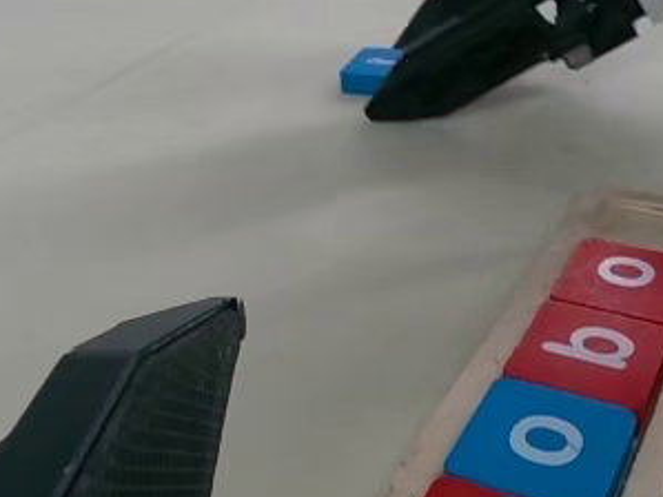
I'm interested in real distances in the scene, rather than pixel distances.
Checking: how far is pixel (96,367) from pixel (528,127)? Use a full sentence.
The direct distance between pixel (96,367) and pixel (528,127) works out to 27.9 cm.
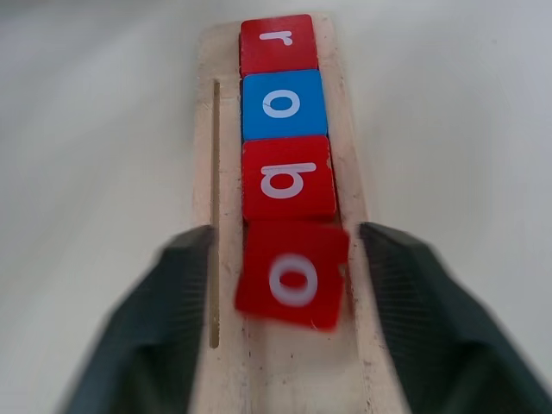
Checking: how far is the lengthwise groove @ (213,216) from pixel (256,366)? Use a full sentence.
The direct distance between the lengthwise groove @ (213,216) and pixel (256,366) works out to 5.0 cm.
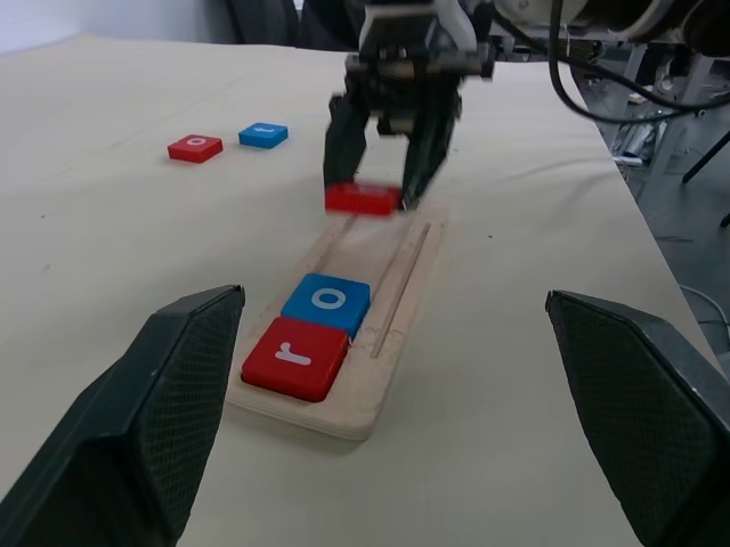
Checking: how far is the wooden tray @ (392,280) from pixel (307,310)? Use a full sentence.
The direct distance between the wooden tray @ (392,280) and pixel (307,310) works out to 5.1 cm.
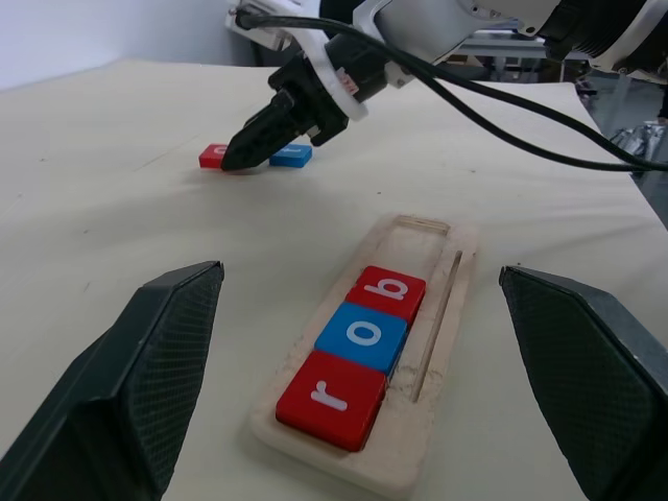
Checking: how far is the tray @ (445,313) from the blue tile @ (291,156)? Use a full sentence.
The direct distance between the tray @ (445,313) and the blue tile @ (291,156) works out to 20.8 cm.
